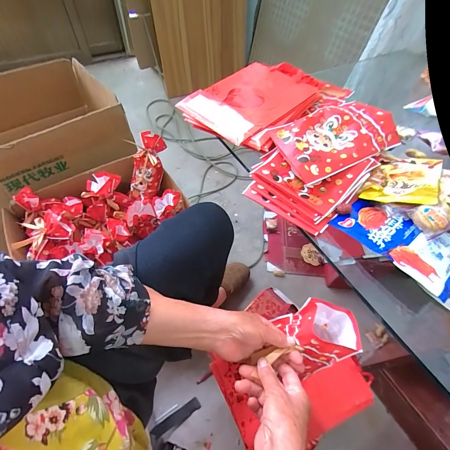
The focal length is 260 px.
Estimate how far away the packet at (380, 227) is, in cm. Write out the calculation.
Opposite edges: (351, 204), (411, 242)
Physical span ≈ 11.1 cm
Span in pixels = sqrt((411 - 351)^2 + (242 - 204)^2) = 71 px
Distance = focal length * physical span / span in pixels = 260 * 11.1 / 71 = 40.6 cm
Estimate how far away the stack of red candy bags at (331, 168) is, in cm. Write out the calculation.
Opposite edges: (368, 104), (277, 214)
Physical span ≈ 26.4 cm
Span in pixels = sqrt((368 - 277)^2 + (214 - 104)^2) = 143 px
Distance = focal length * physical span / span in pixels = 260 * 26.4 / 143 = 48.0 cm
